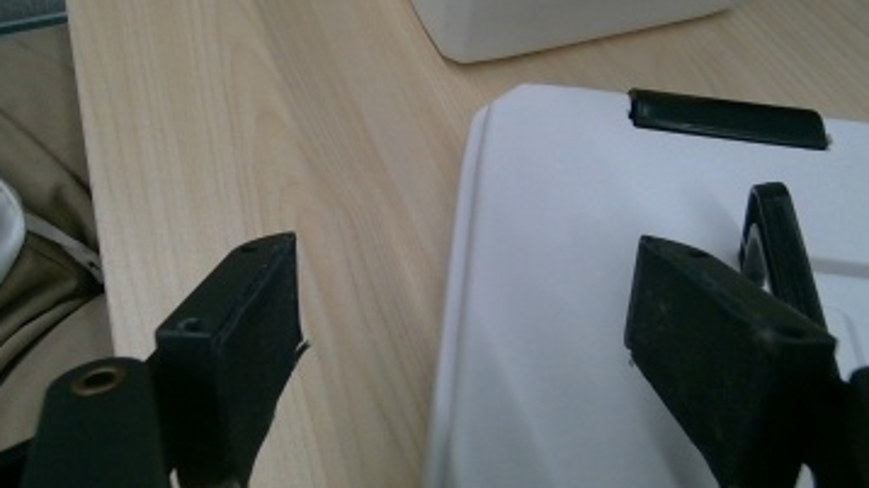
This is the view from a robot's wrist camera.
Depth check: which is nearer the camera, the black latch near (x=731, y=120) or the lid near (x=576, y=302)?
the lid
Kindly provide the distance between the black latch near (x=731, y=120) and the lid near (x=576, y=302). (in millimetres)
92 millimetres
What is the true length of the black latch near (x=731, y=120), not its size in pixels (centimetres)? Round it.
7 centimetres
